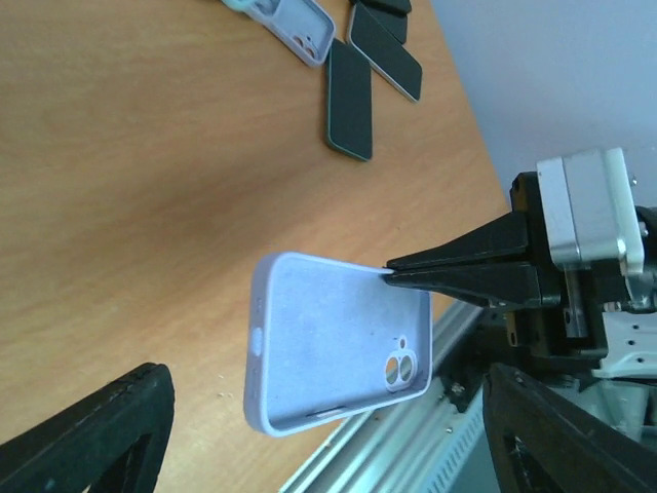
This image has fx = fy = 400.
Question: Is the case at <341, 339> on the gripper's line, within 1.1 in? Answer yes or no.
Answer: No.

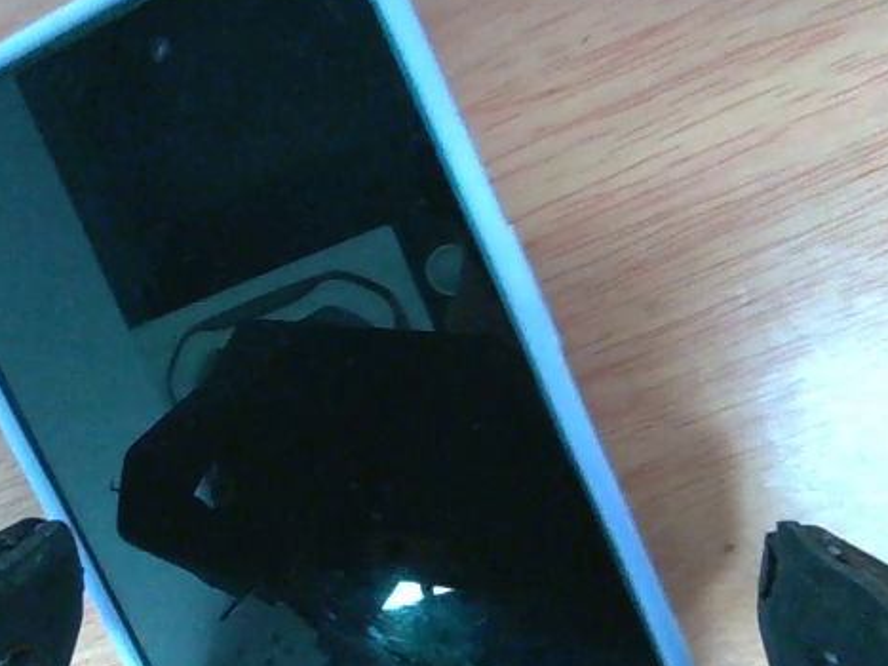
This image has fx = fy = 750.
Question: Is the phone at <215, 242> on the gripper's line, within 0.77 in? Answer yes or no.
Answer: No.

